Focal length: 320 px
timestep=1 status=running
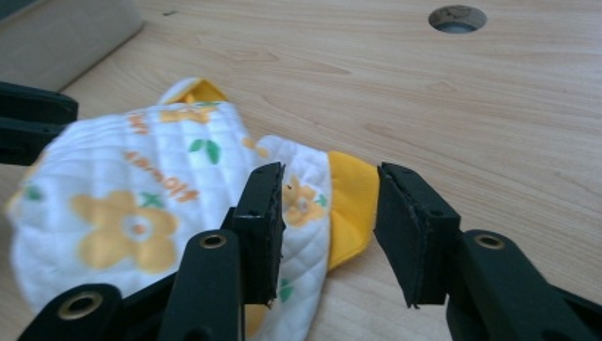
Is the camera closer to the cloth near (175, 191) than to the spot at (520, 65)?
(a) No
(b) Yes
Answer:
b
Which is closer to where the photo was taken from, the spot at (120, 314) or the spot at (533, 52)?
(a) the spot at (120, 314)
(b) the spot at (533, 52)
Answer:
a
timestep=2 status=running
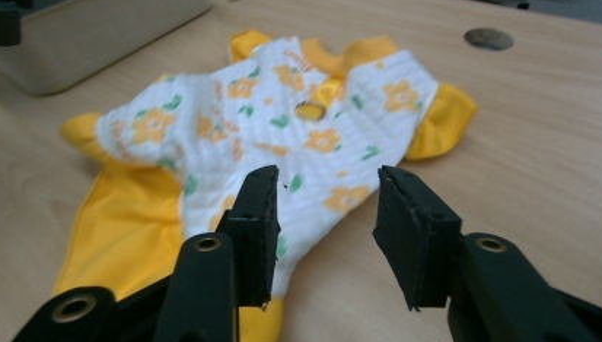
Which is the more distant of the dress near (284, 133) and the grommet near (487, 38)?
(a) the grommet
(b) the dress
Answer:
a
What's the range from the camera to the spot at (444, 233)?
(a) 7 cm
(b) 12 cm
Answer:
a
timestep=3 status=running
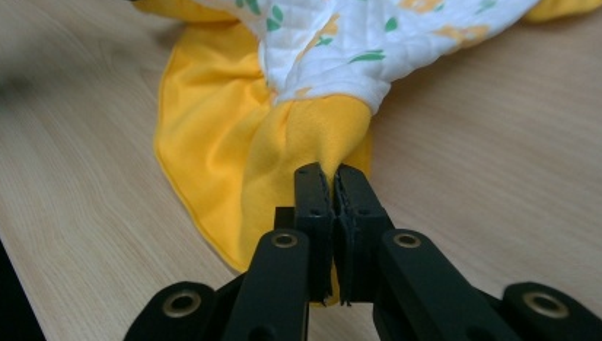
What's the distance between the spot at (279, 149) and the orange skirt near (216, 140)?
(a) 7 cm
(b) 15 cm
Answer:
a
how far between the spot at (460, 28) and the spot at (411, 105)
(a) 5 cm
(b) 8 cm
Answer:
a
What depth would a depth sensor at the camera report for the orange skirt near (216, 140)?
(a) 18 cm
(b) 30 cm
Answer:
a
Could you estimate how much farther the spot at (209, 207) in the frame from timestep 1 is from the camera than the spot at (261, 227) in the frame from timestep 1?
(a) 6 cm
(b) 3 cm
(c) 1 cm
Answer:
a
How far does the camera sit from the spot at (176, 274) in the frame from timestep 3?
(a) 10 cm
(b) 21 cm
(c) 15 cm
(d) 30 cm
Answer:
c
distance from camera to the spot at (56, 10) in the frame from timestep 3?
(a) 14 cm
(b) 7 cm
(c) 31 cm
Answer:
c
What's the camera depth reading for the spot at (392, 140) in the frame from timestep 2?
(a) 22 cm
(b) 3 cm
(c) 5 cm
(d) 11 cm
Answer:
a
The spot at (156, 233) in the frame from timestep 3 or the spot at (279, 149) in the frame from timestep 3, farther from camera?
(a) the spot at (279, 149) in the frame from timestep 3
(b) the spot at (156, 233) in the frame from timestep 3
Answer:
b
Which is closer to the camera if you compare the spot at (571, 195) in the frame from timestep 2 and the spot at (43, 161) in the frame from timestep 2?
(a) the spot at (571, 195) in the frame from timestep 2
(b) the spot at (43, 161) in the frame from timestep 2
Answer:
a
